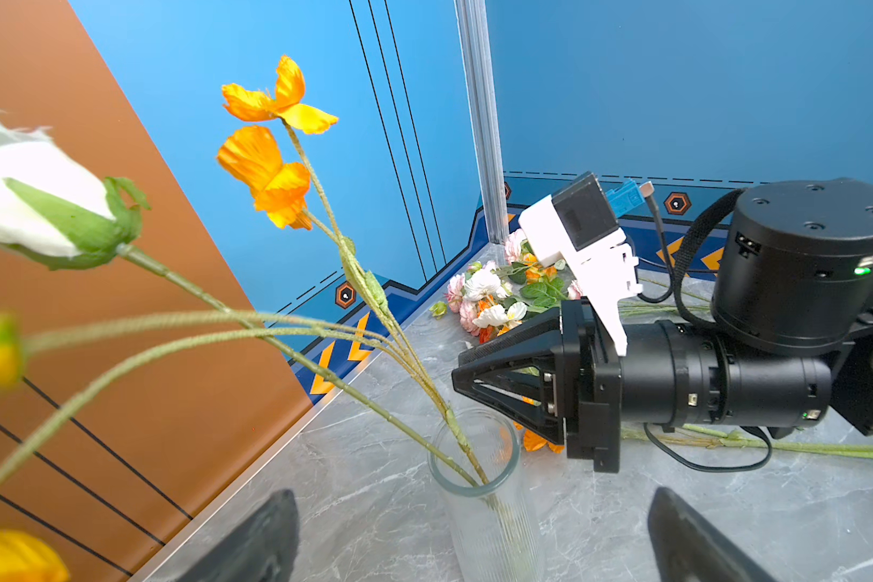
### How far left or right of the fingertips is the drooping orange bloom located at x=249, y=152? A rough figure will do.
left by 13 centimetres

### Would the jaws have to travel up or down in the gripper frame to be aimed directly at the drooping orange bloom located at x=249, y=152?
up

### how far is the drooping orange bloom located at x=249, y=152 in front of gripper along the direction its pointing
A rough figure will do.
16 centimetres

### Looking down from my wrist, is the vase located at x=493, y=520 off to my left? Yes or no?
no

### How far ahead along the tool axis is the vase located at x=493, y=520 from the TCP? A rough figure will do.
10 centimetres

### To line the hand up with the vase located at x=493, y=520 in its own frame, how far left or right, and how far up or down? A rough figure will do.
right by 2 centimetres; down by 16 centimetres

